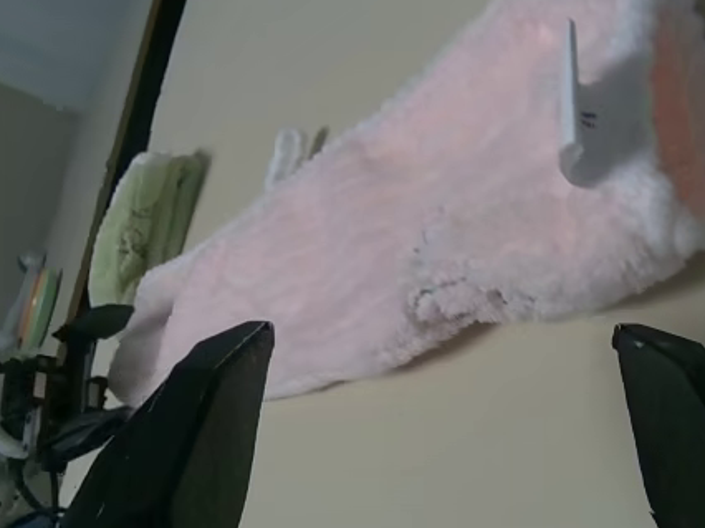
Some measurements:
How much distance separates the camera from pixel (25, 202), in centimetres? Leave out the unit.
218.8
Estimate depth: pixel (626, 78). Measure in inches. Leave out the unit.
6.0
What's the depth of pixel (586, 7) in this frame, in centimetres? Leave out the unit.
18.0
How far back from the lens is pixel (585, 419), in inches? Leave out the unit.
6.3
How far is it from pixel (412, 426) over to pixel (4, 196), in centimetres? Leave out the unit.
227.1
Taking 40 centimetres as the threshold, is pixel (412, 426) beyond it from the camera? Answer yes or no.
No
